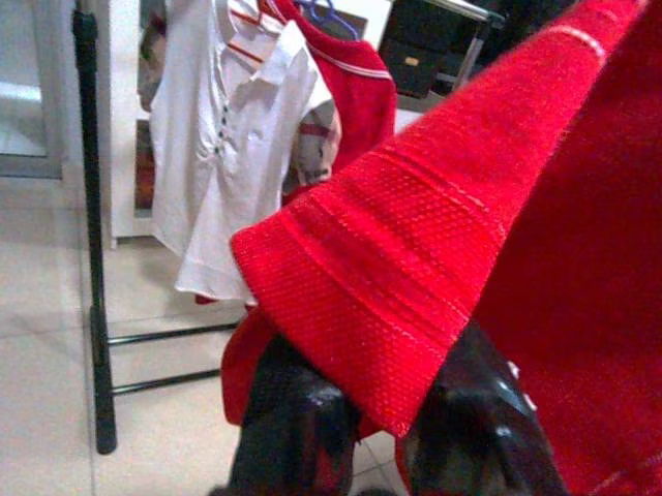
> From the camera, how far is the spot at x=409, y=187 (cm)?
~6.2 centimeters.
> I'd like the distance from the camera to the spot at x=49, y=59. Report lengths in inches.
~44.9 inches.
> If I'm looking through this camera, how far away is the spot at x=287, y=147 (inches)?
~26.2 inches.
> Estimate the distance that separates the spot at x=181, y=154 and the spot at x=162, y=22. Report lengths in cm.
~20.5 centimeters.
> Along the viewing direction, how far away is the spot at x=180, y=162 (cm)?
~72.9 centimeters.
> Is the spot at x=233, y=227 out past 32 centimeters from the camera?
Yes.
